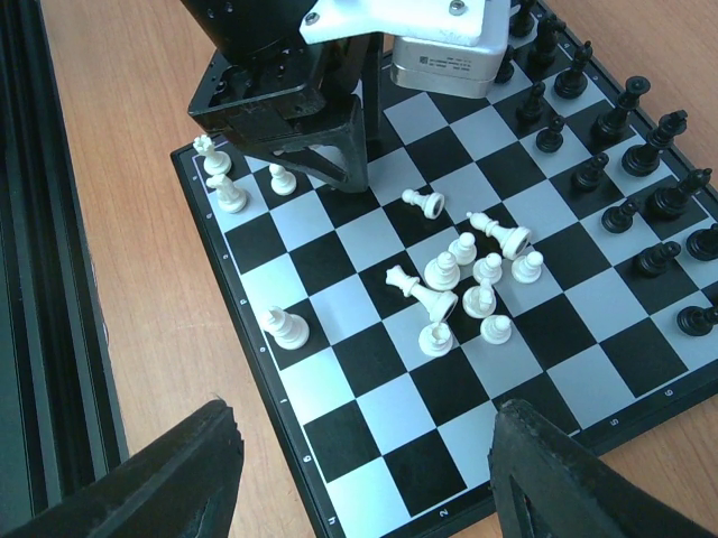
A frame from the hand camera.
Which one is closer to the lens, the spot at (620, 328) or the spot at (134, 391), in this image? The spot at (620, 328).
Which one is closer to the lens, the spot at (386, 164) or the spot at (530, 299), in this image? The spot at (530, 299).
Which one is closer to the lens, the spot at (339, 438) or the spot at (480, 38), in this image? The spot at (480, 38).
From the camera, how far is the spot at (220, 114)? A rough figure will do. 19 centimeters.
Using depth, how far is the spot at (480, 38) from the spot at (339, 438)? A rough figure will do. 19 centimeters.
